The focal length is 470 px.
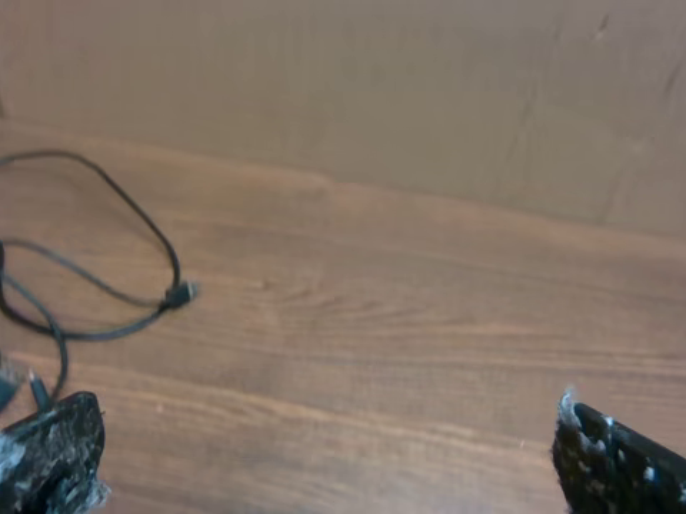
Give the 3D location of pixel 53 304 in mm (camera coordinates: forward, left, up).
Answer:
(341, 216, -36)

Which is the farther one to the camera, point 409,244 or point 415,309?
point 409,244

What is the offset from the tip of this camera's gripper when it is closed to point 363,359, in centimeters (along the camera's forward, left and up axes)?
(24.9, -1.8, -4.2)

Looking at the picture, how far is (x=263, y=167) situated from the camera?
1.988 ft

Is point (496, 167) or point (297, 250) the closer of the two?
point (297, 250)

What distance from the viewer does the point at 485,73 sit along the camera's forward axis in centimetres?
54.2

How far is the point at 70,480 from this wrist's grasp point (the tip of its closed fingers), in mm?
50

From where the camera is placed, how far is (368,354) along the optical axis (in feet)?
1.146

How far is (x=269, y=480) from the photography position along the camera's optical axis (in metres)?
0.255

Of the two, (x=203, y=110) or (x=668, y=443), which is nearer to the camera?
(x=668, y=443)

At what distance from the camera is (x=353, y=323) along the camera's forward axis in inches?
14.83

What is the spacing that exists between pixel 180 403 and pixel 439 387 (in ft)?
0.578

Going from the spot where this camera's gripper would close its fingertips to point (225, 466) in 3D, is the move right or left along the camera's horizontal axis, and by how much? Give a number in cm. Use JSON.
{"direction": "left", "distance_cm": 6.4}

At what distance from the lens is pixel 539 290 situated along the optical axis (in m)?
0.461

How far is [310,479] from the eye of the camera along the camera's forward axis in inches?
10.23

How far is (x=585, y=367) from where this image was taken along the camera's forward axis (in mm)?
375

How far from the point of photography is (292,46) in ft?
1.780

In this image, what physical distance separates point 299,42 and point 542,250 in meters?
0.370

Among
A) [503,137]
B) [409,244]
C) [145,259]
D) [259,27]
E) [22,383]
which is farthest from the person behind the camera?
[503,137]

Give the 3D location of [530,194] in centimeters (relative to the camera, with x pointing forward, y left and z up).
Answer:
(61.4, -24.7, 8.2)

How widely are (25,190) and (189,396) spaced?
13.05 inches

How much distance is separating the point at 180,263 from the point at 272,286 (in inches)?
3.34

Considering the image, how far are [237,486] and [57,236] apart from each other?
0.296 m

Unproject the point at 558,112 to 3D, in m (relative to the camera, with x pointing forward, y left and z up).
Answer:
(0.558, -0.258, 0.174)

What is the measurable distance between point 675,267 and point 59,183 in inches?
27.79

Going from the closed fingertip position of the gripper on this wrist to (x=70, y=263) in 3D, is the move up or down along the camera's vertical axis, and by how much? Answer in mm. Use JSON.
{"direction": "up", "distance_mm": 29}

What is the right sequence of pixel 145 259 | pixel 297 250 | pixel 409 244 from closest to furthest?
pixel 145 259, pixel 297 250, pixel 409 244
